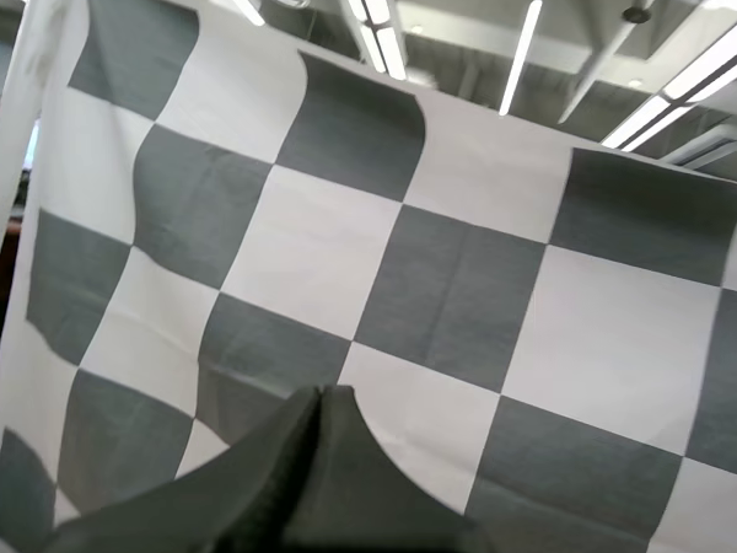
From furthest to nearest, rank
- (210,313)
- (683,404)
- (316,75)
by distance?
(210,313) → (316,75) → (683,404)

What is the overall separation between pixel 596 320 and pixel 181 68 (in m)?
0.472

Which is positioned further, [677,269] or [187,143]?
[187,143]

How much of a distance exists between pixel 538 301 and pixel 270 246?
0.874 ft

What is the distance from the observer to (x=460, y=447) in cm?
43.0

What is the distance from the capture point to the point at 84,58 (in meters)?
0.494

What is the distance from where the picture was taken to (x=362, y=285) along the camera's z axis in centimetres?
47.1

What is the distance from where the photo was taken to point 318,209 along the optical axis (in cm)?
47.3

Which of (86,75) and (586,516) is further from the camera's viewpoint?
(86,75)

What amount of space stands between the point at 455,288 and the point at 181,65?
0.356 meters

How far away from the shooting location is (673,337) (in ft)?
1.342

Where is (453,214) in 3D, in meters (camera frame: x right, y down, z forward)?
(0.082, -0.060, 0.456)

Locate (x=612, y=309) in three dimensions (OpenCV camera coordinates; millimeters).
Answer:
(219, 29, 420)

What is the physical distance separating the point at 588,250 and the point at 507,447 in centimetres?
19.3

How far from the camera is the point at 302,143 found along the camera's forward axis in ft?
1.552

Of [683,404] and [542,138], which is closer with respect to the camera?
[683,404]

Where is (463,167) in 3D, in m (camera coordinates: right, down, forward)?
(0.089, -0.102, 0.443)

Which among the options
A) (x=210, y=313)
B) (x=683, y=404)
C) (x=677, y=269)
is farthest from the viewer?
(x=210, y=313)

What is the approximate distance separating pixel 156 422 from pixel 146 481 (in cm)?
6.5

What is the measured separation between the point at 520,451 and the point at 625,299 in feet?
0.543

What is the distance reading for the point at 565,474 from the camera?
399mm

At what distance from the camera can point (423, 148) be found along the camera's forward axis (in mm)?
458

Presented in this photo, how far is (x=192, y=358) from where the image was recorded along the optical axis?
524mm
